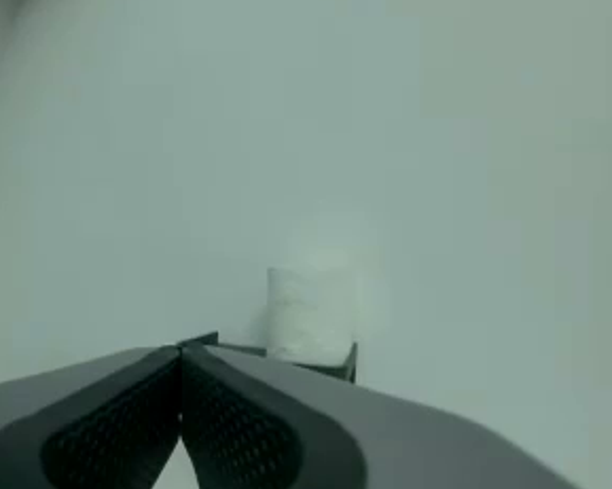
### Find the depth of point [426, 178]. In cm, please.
37.0 cm.

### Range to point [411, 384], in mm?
359 mm.

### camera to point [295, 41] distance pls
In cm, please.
41.9 cm.

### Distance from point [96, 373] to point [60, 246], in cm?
59.6 cm.

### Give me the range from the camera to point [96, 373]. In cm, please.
8.1 cm.

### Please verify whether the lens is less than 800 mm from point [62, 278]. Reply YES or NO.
YES.

